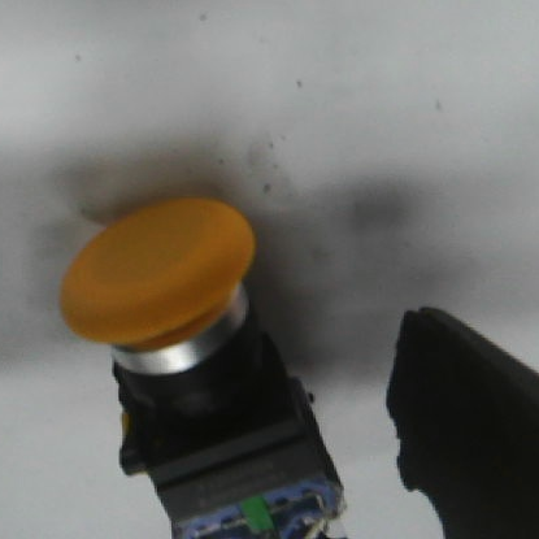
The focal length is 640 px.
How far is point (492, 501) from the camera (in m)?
0.08
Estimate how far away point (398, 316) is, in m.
0.15
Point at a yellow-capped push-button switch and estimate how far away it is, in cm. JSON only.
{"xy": [161, 272], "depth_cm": 11.1}
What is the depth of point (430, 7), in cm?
12.6
